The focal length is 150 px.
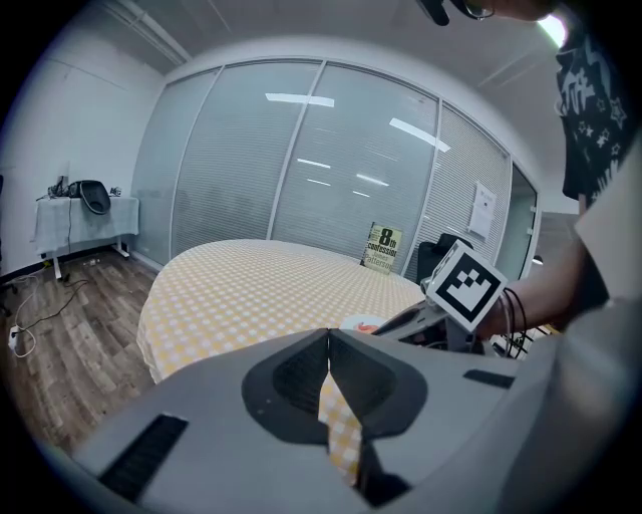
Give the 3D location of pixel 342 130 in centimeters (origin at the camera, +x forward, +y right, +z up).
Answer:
(93.9, 15.0, 94.7)

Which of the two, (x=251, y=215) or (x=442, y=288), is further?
(x=251, y=215)

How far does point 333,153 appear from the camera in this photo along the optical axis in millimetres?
983

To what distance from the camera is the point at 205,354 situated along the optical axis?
0.434 feet

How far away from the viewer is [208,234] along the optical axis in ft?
3.676

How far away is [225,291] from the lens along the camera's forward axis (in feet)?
0.875

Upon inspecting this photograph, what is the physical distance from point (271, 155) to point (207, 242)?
35.86 inches

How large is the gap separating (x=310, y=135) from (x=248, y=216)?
78.2 cm

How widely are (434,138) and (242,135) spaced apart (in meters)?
1.594

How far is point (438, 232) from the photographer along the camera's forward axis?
1.064 meters

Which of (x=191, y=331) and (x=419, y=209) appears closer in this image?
(x=191, y=331)

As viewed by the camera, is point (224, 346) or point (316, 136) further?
point (316, 136)

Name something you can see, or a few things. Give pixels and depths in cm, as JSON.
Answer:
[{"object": "plate", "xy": [359, 324], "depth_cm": 26.6}]

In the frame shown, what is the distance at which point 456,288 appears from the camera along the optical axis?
0.385 feet

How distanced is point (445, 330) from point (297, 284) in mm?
331

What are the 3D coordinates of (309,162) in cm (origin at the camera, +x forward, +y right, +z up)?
(100.2, -9.6, 68.7)

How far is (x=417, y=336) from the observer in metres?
0.150

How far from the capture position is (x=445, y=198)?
1004mm
